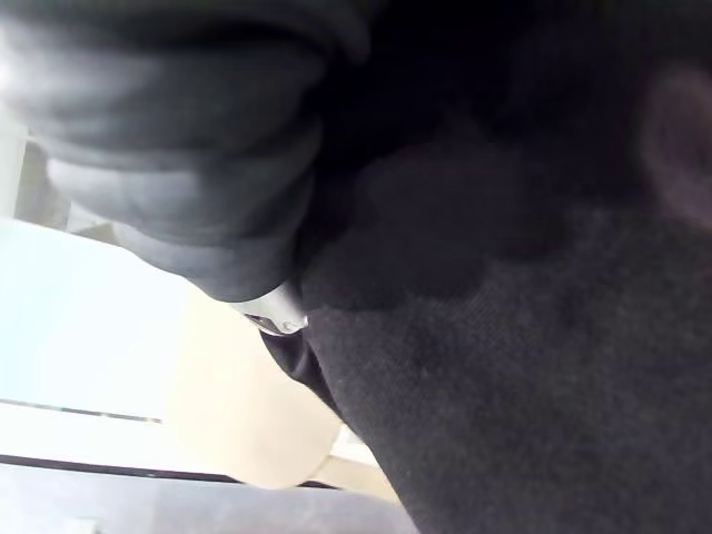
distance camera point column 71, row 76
Somewhere near 38 millimeters.
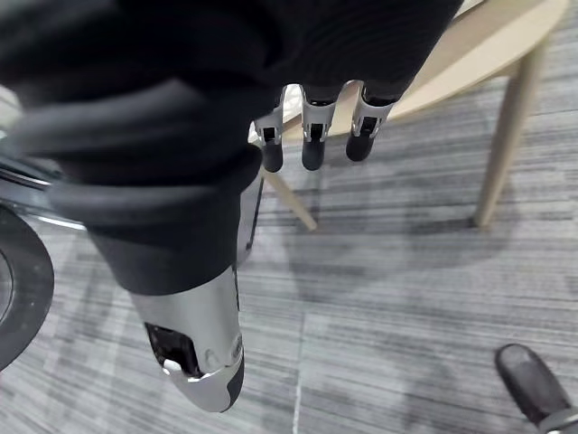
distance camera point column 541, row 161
Somewhere near 529 millimeters.
